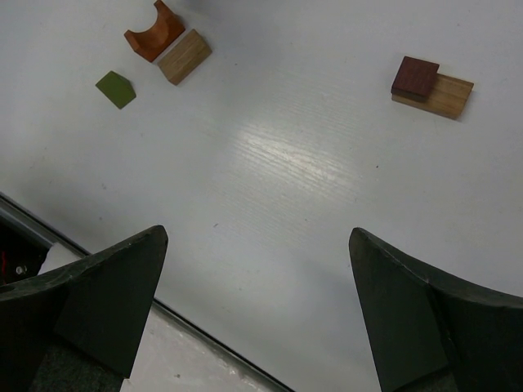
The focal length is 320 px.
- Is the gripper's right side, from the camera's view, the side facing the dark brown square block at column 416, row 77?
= yes
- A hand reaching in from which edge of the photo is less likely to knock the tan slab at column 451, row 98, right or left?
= left
